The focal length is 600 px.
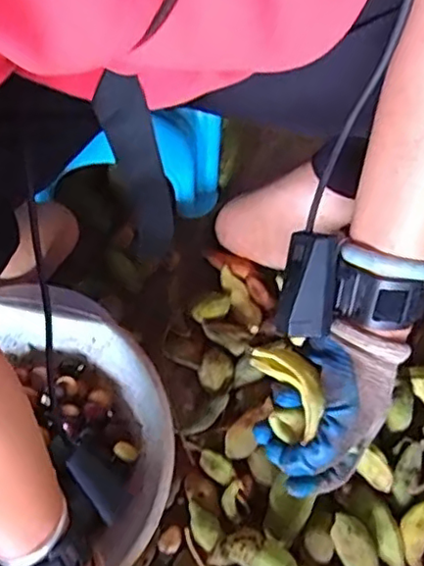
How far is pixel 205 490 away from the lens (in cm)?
54.2

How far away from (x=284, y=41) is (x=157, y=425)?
0.324 meters

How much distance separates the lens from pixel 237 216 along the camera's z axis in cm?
62.0

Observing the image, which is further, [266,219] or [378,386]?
[266,219]

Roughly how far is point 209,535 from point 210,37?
40.6 centimetres

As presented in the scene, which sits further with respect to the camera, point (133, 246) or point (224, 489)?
point (133, 246)

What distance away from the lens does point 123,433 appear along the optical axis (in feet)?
1.767

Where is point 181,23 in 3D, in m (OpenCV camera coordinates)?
(-0.015, -0.109, 0.278)

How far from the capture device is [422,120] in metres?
0.378

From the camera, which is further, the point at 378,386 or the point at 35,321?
the point at 35,321

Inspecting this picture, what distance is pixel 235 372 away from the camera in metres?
0.596

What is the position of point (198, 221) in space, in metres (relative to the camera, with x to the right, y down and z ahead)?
(-0.019, -0.063, 0.677)

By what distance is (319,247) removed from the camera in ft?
1.368

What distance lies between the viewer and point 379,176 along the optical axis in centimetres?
40.7

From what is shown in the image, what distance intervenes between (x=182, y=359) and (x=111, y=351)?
88mm

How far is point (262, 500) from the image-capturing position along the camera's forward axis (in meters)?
0.558

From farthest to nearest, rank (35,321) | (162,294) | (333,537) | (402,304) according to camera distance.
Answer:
1. (162,294)
2. (35,321)
3. (333,537)
4. (402,304)

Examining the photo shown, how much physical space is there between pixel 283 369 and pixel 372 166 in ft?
0.497

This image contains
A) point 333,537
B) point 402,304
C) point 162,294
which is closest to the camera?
point 402,304

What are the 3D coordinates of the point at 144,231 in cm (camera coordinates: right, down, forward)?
(-7.6, -5.2, 66.2)

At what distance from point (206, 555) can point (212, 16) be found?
1.403 ft

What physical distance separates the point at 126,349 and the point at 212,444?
0.422ft

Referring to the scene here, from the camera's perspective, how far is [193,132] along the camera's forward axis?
640 millimetres
